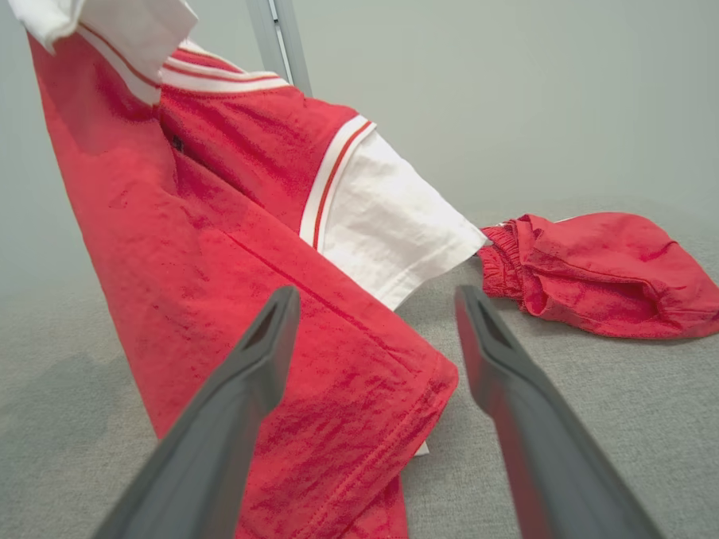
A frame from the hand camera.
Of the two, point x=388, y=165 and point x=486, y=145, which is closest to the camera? Point x=388, y=165
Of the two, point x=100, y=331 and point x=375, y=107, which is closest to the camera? Point x=100, y=331
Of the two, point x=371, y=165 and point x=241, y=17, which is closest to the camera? Point x=371, y=165
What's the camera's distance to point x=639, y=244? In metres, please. Approx. 0.328 m
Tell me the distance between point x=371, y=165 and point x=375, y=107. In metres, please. Approx. 0.532 m
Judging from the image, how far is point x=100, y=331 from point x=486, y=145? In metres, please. Approx. 0.715 m
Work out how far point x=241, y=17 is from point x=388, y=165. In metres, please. Approx. 0.596 m
